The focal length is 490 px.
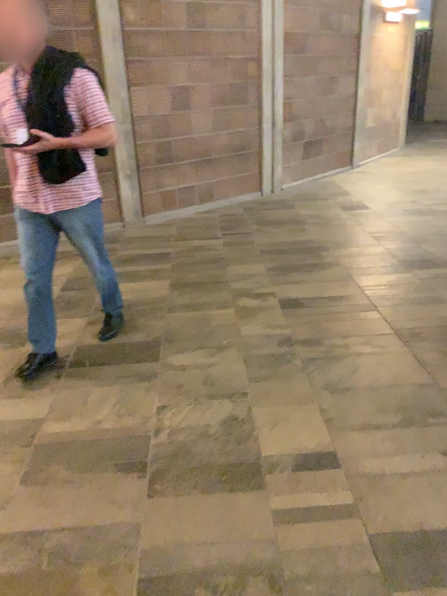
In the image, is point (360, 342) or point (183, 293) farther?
point (183, 293)

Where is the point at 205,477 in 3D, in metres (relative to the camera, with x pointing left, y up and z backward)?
(0.07, -0.72, -1.91)

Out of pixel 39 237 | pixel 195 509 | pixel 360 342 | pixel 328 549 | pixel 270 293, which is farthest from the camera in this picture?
pixel 270 293

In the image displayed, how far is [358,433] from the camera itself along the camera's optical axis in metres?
2.10

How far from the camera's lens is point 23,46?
2.21 meters

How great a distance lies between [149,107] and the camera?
4.95m

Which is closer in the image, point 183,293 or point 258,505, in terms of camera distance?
point 258,505

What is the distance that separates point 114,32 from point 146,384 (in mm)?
3484

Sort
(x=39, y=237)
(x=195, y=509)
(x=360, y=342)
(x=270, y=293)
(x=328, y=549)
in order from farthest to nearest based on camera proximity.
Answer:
1. (x=270, y=293)
2. (x=360, y=342)
3. (x=39, y=237)
4. (x=195, y=509)
5. (x=328, y=549)

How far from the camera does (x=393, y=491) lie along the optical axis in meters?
1.80

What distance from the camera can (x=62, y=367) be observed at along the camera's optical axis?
2680mm

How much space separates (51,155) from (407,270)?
2.64 meters

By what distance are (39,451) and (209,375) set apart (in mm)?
884

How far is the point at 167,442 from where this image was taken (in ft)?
6.90

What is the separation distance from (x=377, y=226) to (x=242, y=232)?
4.33ft

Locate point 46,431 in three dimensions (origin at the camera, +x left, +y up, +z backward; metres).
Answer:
(0.78, -0.62, -2.20)

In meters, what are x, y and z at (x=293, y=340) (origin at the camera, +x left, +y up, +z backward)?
(-0.41, -0.28, -2.86)

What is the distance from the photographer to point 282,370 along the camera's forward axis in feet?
8.44

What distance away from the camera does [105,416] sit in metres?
2.28

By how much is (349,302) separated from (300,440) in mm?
1418

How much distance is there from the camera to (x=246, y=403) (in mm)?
2332

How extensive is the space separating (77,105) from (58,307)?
146cm
